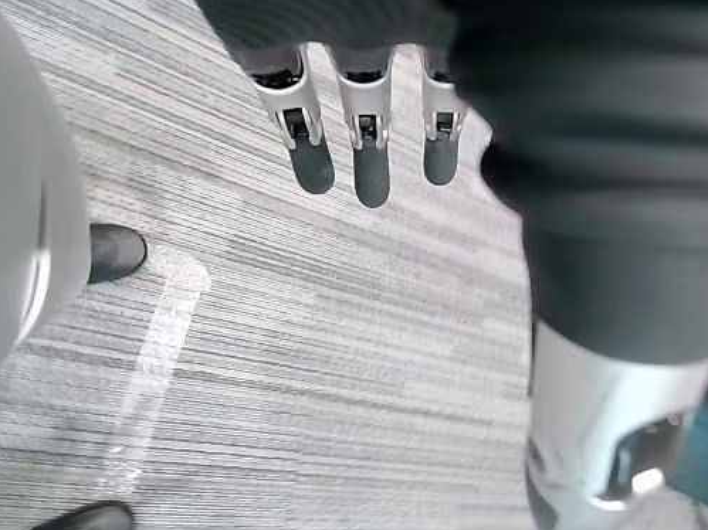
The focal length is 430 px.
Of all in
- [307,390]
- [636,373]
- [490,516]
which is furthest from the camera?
[490,516]

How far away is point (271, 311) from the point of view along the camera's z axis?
0.610m

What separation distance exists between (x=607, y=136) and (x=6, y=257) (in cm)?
21.7

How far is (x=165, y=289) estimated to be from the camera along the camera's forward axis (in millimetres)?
557

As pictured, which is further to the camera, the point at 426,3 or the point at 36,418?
the point at 36,418

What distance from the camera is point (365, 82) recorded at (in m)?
0.142

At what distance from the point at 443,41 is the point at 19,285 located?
21.2cm

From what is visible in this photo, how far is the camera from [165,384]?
55.5 cm

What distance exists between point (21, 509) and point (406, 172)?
2.107 feet

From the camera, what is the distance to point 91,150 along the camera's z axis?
528 mm

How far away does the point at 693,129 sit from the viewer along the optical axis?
6.4 centimetres

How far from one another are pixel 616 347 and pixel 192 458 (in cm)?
58.6

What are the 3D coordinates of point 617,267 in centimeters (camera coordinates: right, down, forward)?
(5.1, 0.0, 7.9)

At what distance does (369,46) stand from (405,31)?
0.012 meters

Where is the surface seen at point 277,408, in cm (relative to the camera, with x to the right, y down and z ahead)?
(-10.4, 19.8, 60.9)

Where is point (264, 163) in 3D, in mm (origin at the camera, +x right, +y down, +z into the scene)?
(-123, -142, 611)

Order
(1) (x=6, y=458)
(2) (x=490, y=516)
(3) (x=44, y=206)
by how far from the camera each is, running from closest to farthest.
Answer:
(3) (x=44, y=206), (1) (x=6, y=458), (2) (x=490, y=516)

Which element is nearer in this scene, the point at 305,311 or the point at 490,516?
the point at 305,311

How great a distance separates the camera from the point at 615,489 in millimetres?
115

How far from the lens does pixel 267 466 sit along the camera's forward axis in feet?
1.979

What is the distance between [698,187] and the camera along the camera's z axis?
6.8 cm

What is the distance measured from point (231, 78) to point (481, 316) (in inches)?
21.92

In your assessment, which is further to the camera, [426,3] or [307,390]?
[307,390]
